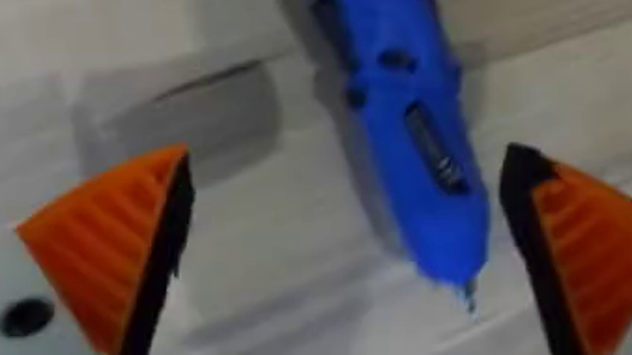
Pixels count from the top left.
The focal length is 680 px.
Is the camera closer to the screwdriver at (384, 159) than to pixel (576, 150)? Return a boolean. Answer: True
